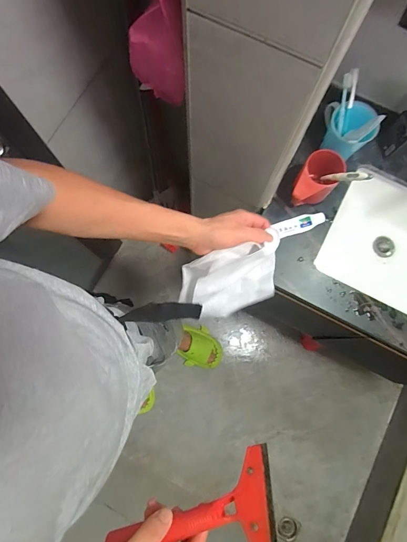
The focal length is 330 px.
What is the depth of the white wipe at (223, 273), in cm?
54.6
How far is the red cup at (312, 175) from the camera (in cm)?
68.9
